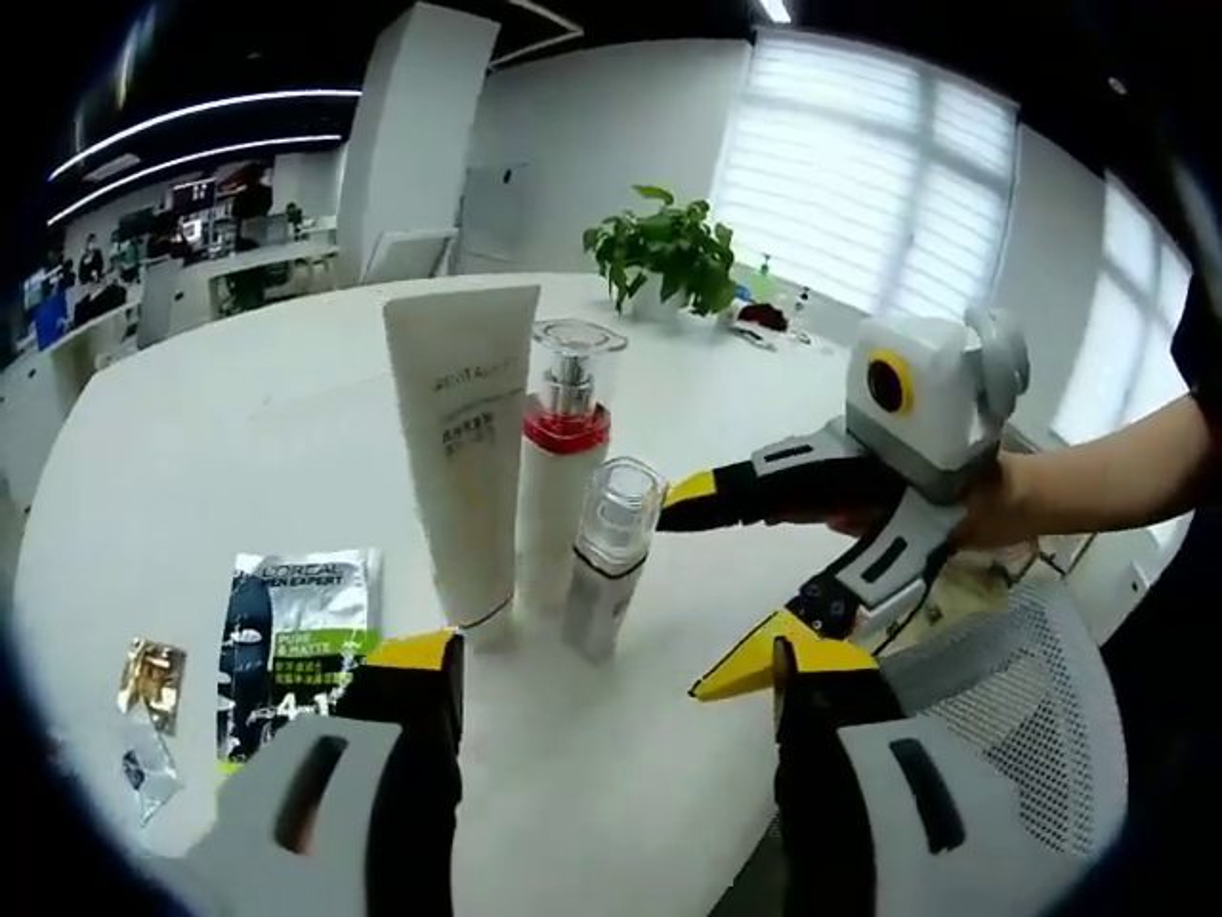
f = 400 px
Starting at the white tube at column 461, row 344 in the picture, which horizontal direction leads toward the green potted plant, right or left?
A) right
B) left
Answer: A) right
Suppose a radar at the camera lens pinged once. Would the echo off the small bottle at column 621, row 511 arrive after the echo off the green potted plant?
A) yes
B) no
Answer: B) no
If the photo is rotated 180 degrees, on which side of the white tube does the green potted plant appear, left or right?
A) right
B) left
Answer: B) left
